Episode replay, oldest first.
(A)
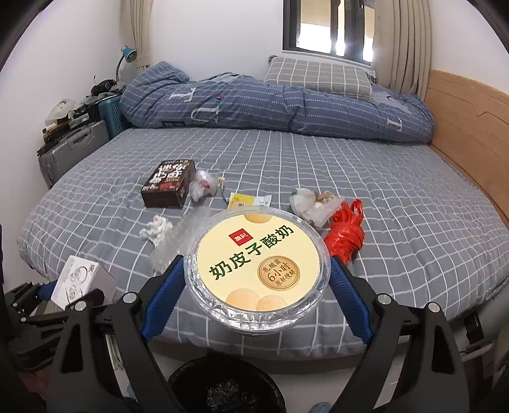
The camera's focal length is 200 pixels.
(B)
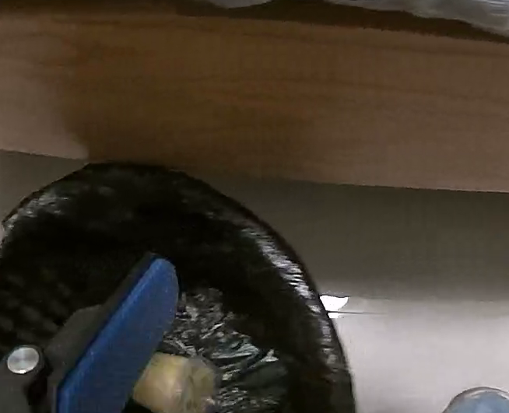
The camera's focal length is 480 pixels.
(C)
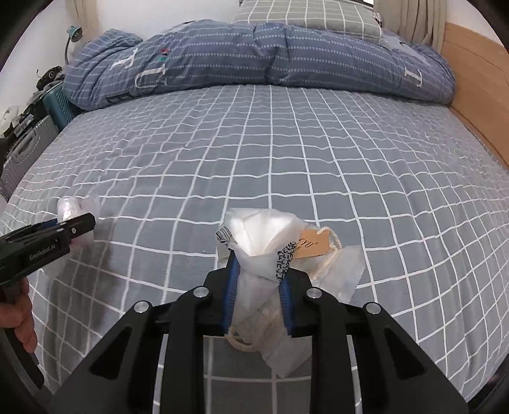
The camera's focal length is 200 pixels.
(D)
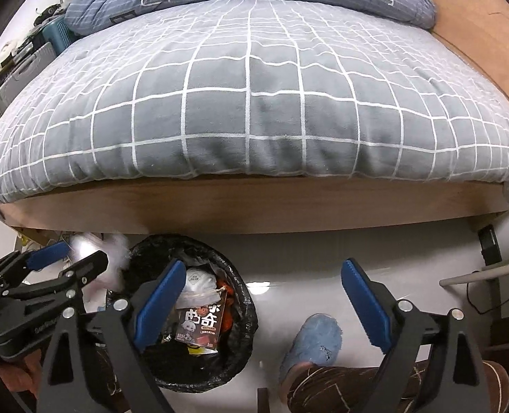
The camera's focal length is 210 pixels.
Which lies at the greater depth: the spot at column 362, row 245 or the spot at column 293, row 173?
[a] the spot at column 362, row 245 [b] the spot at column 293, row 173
[a] the spot at column 362, row 245
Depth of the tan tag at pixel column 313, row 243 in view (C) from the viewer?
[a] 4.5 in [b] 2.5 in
[a] 4.5 in
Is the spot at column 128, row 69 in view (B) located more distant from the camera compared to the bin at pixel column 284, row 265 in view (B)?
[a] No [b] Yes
[a] No
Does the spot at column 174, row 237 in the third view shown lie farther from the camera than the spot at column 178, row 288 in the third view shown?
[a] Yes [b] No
[a] Yes
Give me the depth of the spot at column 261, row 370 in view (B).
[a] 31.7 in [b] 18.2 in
[b] 18.2 in
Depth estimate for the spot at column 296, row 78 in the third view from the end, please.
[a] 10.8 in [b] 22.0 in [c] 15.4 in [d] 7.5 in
[d] 7.5 in
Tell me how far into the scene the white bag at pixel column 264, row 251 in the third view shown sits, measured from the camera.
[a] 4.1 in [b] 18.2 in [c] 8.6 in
[a] 4.1 in
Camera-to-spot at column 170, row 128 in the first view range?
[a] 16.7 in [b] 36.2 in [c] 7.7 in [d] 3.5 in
[b] 36.2 in
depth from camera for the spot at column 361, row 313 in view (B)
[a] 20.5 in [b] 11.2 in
[a] 20.5 in
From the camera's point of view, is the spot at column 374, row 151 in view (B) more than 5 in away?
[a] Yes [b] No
[a] Yes
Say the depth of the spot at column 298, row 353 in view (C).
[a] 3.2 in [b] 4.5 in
[a] 3.2 in
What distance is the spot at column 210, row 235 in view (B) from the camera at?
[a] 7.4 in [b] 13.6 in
[b] 13.6 in
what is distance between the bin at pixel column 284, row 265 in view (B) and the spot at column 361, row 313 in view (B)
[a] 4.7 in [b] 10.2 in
[b] 10.2 in
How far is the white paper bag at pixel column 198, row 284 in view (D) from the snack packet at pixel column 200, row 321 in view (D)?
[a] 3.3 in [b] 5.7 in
[a] 3.3 in
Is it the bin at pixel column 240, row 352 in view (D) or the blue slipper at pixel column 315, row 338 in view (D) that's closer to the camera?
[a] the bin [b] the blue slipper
[a] the bin
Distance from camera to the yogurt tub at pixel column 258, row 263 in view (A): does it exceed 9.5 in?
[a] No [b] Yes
[a] No
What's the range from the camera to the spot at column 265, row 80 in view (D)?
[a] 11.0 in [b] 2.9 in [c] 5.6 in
[c] 5.6 in
